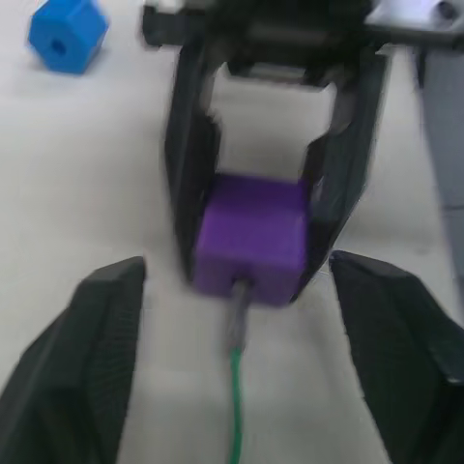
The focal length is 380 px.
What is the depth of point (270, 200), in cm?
11.5
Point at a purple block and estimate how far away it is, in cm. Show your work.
Position in the image: (250, 237)
Edges: (198, 234), (307, 246)
Apparent size = sqrt((307 - 198)^2 + (246 - 234)^2) = 110 px
Actual size ≈ 3.1 cm
Depth = focal length * actual size / apparent size = 380 * 3.1 / 110 = 10.7 cm
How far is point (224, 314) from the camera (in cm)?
11.9
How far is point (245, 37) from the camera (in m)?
0.109
